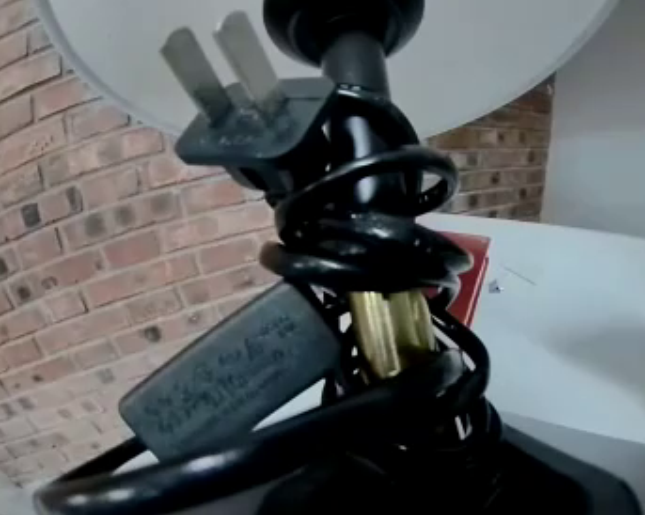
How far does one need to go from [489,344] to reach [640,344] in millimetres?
199

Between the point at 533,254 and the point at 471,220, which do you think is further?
the point at 471,220

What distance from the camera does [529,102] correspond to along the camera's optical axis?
24.06 inches

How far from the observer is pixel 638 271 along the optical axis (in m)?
0.264

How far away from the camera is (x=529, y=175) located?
70.9 cm

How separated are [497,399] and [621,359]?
0.542ft

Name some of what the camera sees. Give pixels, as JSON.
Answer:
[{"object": "brass stem", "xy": [392, 339]}]

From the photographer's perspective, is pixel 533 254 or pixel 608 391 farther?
pixel 533 254

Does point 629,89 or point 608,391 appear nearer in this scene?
point 608,391

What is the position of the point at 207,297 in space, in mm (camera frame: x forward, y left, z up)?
(602, 235, -79)

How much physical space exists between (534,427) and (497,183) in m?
0.712

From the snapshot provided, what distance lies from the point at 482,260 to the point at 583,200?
0.637 meters

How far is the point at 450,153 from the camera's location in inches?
24.39

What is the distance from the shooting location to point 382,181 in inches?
3.31

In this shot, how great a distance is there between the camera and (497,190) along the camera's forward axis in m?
0.697

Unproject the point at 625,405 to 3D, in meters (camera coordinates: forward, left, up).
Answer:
(0.142, -0.266, -0.145)

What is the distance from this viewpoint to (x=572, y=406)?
0.554ft

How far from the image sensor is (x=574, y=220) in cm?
66.0
